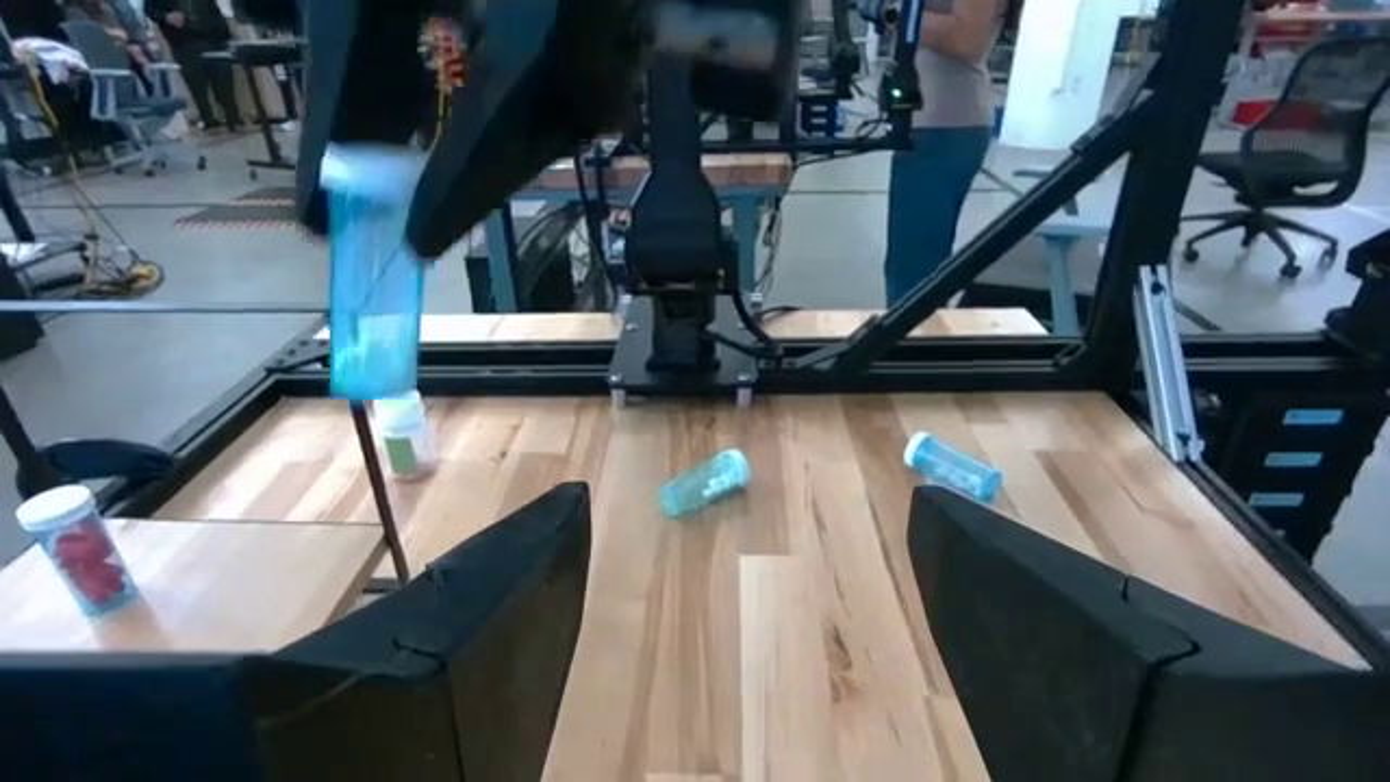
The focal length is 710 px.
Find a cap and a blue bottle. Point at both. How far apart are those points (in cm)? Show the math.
Cap: at (66, 502), depth ≈ 32.6 cm
Blue bottle: at (948, 468), depth ≈ 48.4 cm
Gap in the image plane ≈ 46.8 cm
Depth gap = 48.4 - 32.6 = 15.8 cm
Total distance = √(gap in the image plane² + depth gap²) = √(46.8² + 15.8²) = 49.4 cm
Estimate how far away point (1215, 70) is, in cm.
46.4
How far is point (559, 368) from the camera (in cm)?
63.7
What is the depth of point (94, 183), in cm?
445.1
